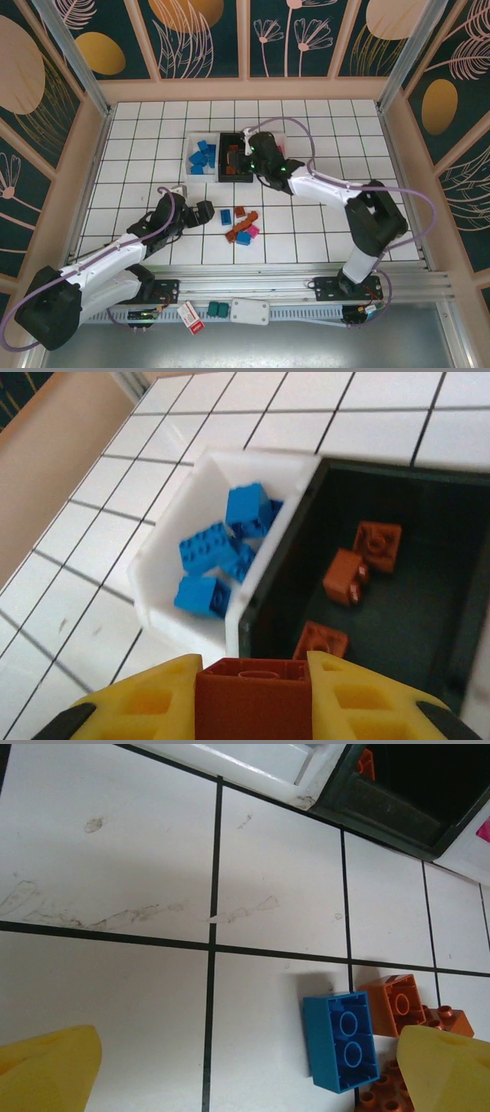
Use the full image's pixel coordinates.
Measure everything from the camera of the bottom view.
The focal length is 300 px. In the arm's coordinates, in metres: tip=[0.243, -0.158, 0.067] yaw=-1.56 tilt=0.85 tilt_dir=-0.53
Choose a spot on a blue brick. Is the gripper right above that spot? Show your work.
Blue brick: at (341, 1041)
Going straight down, the gripper lands at: (184, 1027)
Error right in the image ≈ 0.081 m
Error up in the image ≈ -0.009 m
Image right, in the arm's axes = (cos(yaw), sin(yaw)) = (cos(-1.56), sin(-1.56)) = (0.011, -1.000)
Image up, in the arm's axes = (-sin(yaw), cos(yaw)) = (1.000, 0.011)
Move = error right × image right + error up × image up = 0.081 × (0.011, -1.000) + (-0.009) × (1.000, 0.011) = (-0.008, -0.081) m
Target = tip + move = (0.243, -0.158) + (-0.008, -0.081) = (0.235, -0.239) m
Distance to move = √((-0.008)² + (-0.081)²) = 0.081 m
Lined up (within 0.02 m)? 0.081 ≥ 0.02, so no
